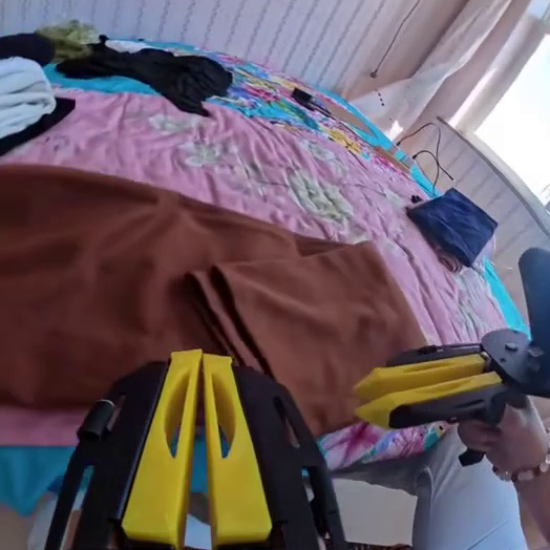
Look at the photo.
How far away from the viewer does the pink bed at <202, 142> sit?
around 61.9 cm
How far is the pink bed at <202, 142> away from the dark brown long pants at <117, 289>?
around 46.9 cm
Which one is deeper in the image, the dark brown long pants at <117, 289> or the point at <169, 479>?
the dark brown long pants at <117, 289>
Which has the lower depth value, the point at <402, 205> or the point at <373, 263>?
the point at <373, 263>
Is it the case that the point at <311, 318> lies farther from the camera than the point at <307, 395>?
yes
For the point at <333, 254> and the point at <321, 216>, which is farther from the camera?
the point at <321, 216>
